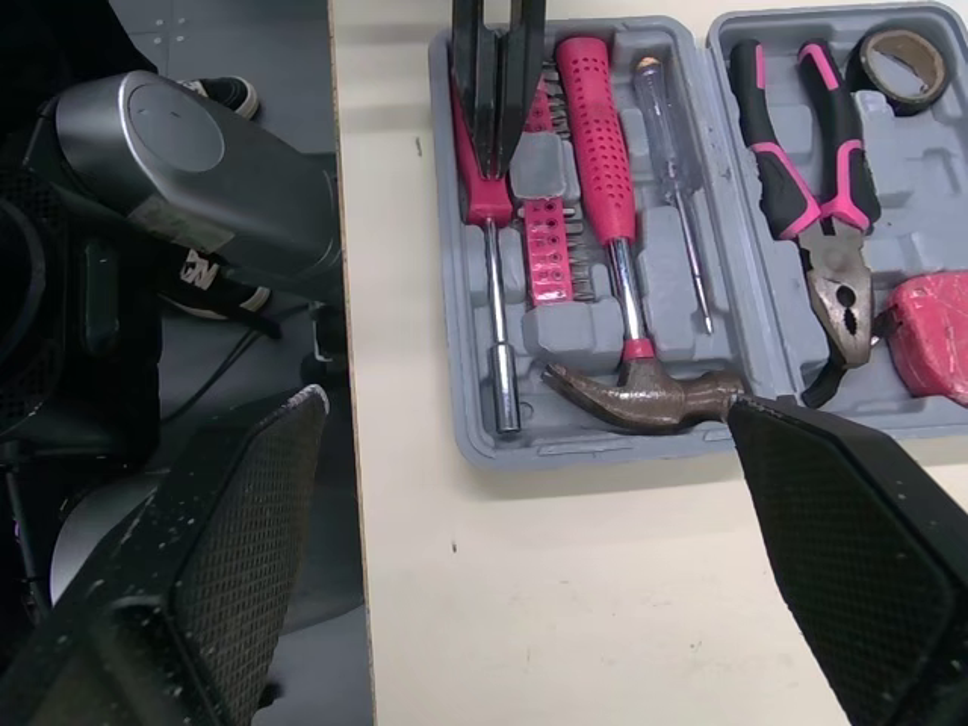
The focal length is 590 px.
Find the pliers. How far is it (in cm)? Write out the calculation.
Pixel: (828, 227)
Edges: (769, 226), (877, 201)
Span in the image = sqrt((877 - 769)^2 + (226 - 201)^2) = 111 px
Real span: about 4.6 cm
Depth = focal length * real span / span in the image = 590 * 4.6 / 111 = 24.5 cm
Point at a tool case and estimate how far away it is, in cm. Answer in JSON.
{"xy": [767, 339], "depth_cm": 22.7}
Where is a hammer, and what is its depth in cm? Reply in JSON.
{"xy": [651, 401], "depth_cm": 21.9}
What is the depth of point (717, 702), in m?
0.20
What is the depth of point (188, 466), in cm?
6.8
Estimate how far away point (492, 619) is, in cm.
21.1
